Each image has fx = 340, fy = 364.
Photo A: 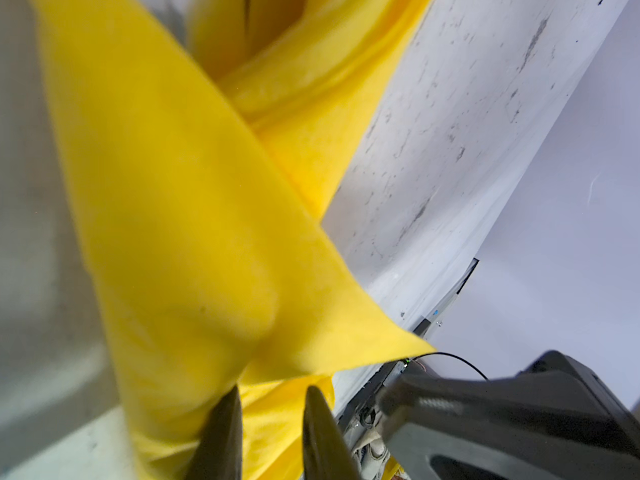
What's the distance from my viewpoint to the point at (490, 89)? about 0.183 m
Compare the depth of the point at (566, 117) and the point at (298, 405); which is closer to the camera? the point at (298, 405)
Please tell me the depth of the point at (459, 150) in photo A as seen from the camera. about 0.201 m
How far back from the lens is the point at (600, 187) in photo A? about 0.542 m
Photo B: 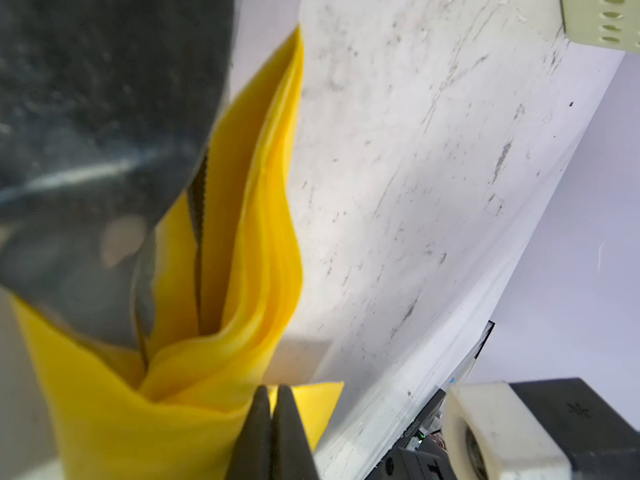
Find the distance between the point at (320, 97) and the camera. about 0.081 m
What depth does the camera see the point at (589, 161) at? about 0.530 m
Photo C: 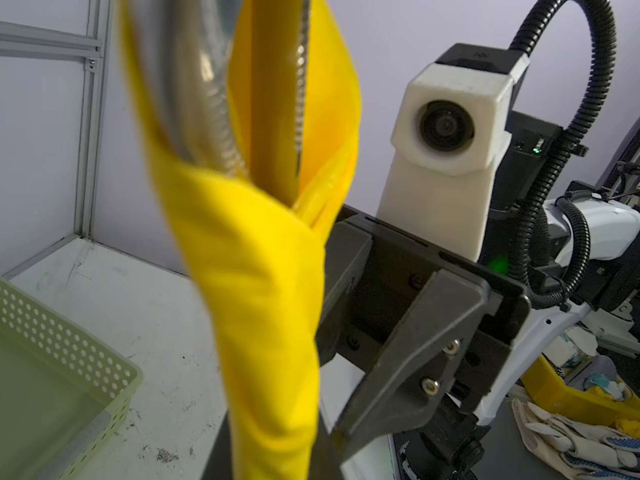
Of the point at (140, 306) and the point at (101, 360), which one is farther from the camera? the point at (140, 306)
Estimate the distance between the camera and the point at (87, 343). about 0.432 m
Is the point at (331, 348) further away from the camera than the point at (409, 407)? yes
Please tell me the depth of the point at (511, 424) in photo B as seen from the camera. about 0.118 m
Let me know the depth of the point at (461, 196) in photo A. about 0.271 m
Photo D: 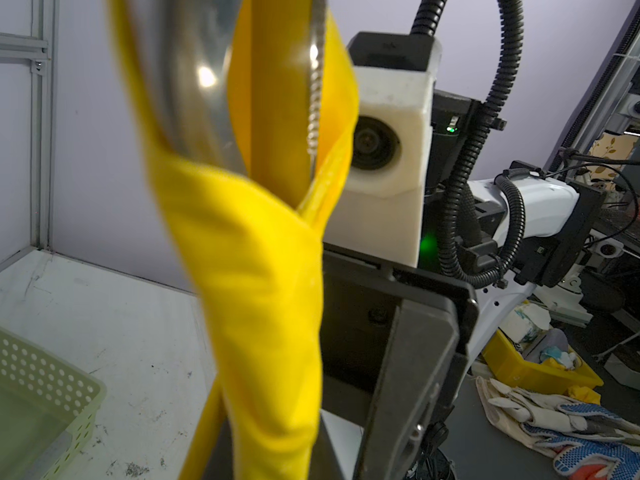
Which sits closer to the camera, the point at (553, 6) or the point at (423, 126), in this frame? the point at (423, 126)
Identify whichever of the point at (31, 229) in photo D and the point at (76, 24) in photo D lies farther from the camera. the point at (31, 229) in photo D
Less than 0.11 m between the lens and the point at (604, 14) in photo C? no
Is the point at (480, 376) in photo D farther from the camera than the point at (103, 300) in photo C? yes
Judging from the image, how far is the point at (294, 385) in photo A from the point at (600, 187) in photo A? about 0.603 m
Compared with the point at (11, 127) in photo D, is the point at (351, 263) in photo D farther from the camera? no
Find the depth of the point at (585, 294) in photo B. about 0.590 m
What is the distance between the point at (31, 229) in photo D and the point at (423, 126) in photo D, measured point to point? about 0.885 m
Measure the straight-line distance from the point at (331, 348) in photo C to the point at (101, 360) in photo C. about 0.403 m
